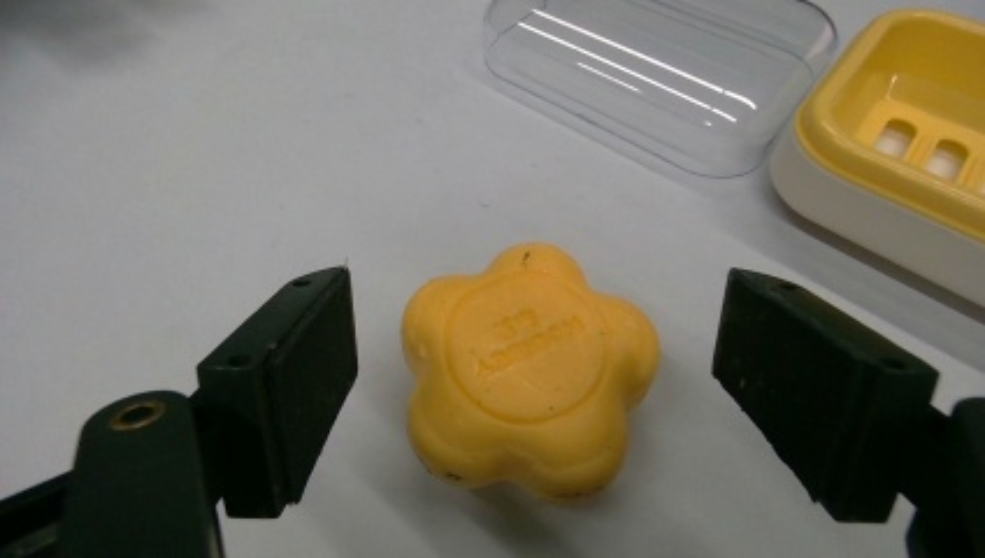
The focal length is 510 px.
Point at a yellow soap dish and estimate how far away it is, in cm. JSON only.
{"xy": [918, 129], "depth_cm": 18.6}
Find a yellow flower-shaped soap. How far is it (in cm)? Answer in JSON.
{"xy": [530, 370], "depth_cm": 11.1}
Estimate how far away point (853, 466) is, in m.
0.069
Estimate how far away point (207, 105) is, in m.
0.217
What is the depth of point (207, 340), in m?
0.158
